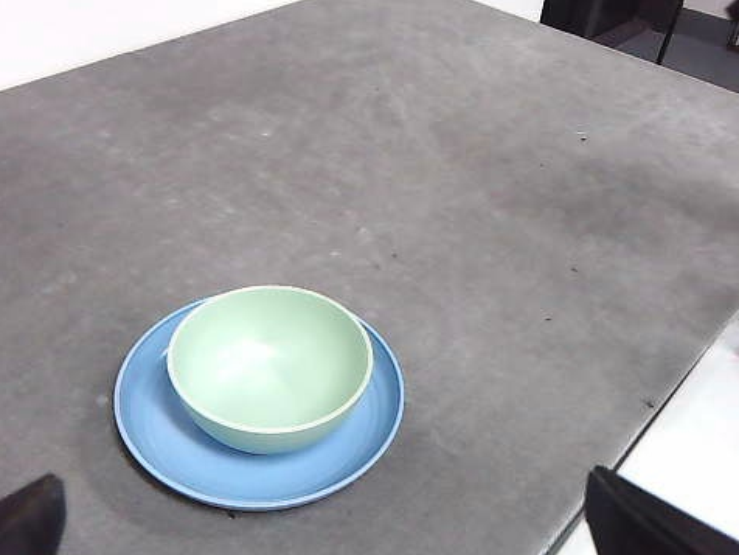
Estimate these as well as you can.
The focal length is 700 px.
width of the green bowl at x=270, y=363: 5.4 inches.
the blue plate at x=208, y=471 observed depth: 18.1 inches.
